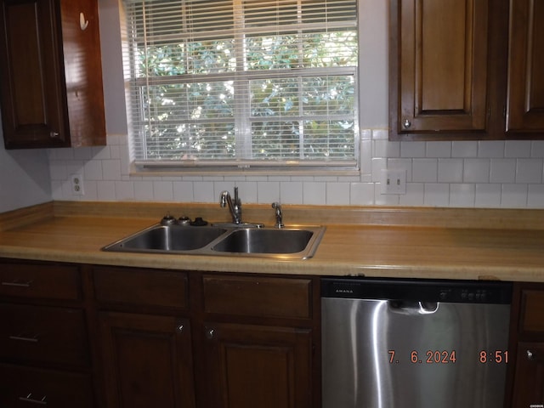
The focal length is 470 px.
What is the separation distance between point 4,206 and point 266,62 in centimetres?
150

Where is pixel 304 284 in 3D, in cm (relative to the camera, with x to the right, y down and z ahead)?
(12, 29, 171)

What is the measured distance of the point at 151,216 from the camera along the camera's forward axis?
254 centimetres

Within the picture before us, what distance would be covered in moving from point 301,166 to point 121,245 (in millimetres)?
949

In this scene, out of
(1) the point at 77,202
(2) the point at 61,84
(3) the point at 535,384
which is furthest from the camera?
(1) the point at 77,202

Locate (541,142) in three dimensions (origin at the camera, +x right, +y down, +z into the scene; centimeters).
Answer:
(119, -27, 209)

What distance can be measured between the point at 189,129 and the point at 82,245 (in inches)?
33.0

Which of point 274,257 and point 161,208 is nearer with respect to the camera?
point 274,257

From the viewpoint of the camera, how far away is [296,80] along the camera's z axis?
233 cm

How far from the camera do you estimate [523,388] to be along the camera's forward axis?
1.63m

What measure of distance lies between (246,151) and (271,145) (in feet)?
0.45

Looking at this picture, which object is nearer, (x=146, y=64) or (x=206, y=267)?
(x=206, y=267)

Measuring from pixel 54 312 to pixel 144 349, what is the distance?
438 millimetres

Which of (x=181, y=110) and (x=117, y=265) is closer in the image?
(x=117, y=265)

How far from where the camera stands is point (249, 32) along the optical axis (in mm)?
2340

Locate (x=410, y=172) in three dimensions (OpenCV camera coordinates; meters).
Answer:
(0.65, -0.15, 2.22)

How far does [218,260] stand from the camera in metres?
1.76

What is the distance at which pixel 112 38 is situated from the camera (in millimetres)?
2473

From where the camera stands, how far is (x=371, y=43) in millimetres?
2174

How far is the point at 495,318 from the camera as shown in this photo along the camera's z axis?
161 cm

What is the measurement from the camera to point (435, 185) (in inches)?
86.8

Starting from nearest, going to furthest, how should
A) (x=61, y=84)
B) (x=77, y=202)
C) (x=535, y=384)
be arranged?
(x=535, y=384) → (x=61, y=84) → (x=77, y=202)

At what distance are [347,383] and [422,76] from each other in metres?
1.19
